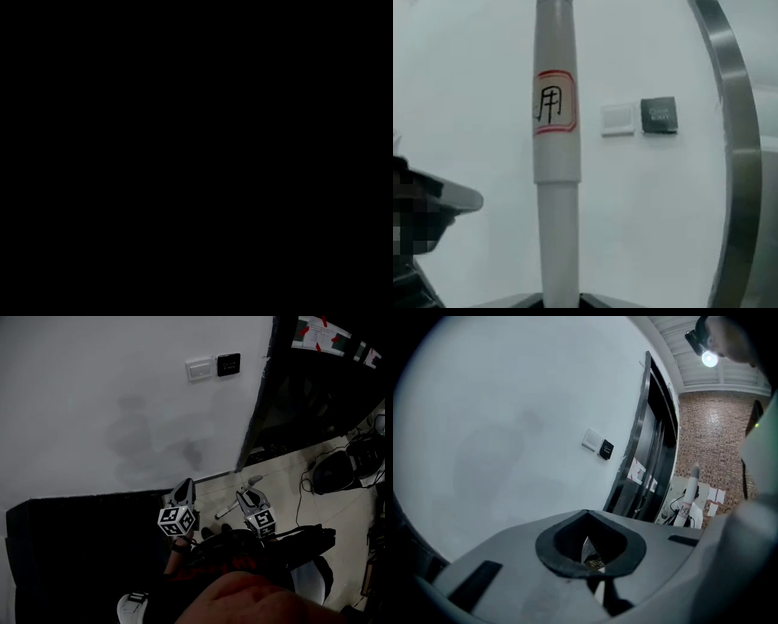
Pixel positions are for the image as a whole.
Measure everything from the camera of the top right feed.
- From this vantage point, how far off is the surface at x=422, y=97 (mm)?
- Relative to the camera, the surface at x=422, y=97 sits at a depth of 907 mm.
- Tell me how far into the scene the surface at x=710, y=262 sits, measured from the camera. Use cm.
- The distance from the camera to the surface at x=710, y=262 is 34.4 cm.
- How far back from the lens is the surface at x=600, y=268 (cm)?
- The distance from the camera to the surface at x=600, y=268 is 42.4 cm.
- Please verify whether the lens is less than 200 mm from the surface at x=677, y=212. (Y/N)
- N.
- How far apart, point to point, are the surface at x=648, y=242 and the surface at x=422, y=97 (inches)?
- A straight line from the surface at x=648, y=242 to the surface at x=422, y=97 would be 56.5 in long.
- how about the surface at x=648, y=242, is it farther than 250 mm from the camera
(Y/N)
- Y.
